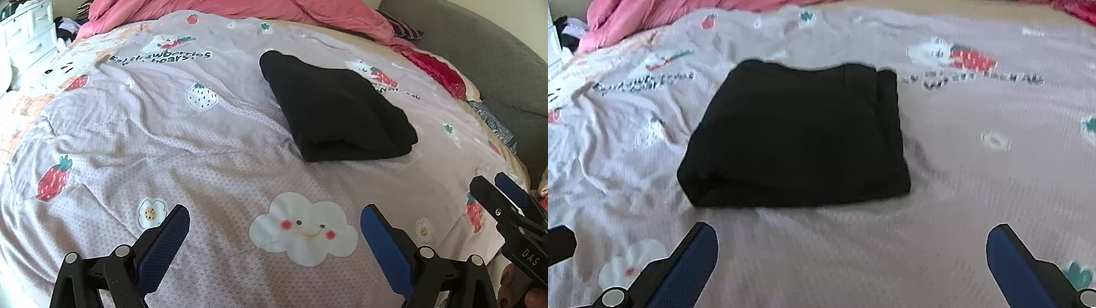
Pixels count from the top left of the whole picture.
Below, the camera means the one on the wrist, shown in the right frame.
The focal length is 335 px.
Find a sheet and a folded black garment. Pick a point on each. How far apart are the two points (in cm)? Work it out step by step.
Sheet: pixel (1017, 168), depth ≈ 29.4 cm
Folded black garment: pixel (796, 136), depth ≈ 27.5 cm
Gap in the image plane ≈ 20.9 cm
Depth gap = 29.4 - 27.5 = 1.9 cm
Distance = sqrt(gap in the image plane^2 + depth gap^2) = sqrt(20.9^2 + 1.9^2) = 21.0 cm
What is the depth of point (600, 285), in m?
0.19
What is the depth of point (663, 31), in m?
0.93
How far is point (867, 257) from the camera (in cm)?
22.1
